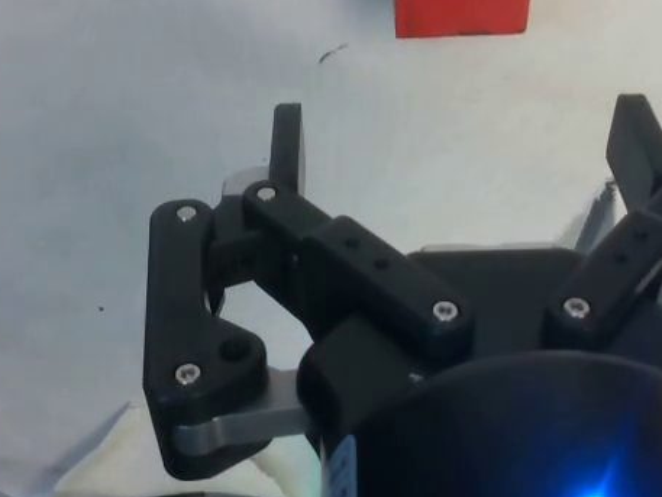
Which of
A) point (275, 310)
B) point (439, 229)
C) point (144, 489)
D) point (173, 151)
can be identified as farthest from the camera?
point (144, 489)

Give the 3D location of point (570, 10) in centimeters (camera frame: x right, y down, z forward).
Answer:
(10.3, -10.2, 37.7)

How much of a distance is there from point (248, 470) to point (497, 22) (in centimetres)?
36.1

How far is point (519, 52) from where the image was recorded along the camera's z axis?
391 millimetres

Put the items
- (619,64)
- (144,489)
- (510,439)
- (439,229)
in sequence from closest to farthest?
1. (510,439)
2. (619,64)
3. (439,229)
4. (144,489)

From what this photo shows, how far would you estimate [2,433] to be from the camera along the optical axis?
594mm

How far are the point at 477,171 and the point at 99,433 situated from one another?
319 millimetres

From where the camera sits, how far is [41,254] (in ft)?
1.583

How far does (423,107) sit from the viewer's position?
16.23 inches

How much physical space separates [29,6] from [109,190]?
102 mm

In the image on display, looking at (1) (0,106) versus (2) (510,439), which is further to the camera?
(1) (0,106)

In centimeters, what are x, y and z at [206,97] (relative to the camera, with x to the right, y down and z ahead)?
(-5.8, -7.0, 41.1)

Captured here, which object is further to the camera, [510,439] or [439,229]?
[439,229]

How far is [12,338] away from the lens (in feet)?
1.739

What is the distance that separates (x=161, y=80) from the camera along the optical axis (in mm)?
406

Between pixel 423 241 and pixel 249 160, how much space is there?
4.07 inches

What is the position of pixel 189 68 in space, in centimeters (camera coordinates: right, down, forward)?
(-6.4, -8.2, 40.1)

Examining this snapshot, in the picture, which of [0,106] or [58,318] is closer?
[0,106]

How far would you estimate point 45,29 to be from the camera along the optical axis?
39.0cm

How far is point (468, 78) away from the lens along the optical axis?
1.317ft

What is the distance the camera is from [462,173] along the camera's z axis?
0.438 meters

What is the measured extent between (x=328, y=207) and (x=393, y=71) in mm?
87

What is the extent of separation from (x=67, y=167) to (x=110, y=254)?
0.198ft
